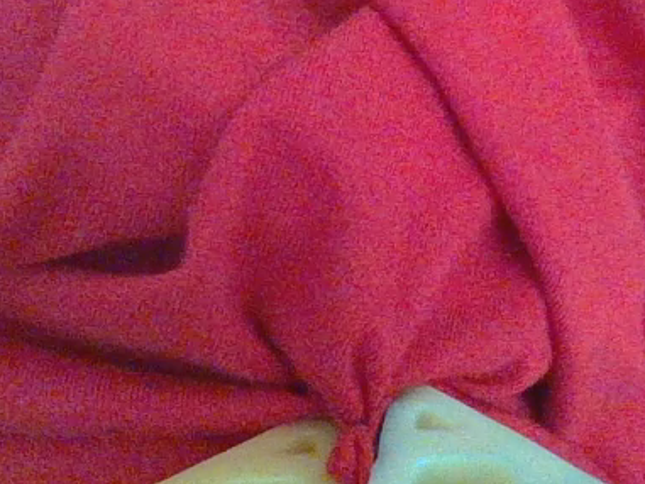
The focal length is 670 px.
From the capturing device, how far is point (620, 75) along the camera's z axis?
157 millimetres

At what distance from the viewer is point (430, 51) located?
120 millimetres

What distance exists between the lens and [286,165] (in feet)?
0.352

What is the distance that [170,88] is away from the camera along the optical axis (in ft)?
0.392

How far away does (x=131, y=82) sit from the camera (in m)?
0.119

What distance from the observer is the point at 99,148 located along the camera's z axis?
11.9 centimetres
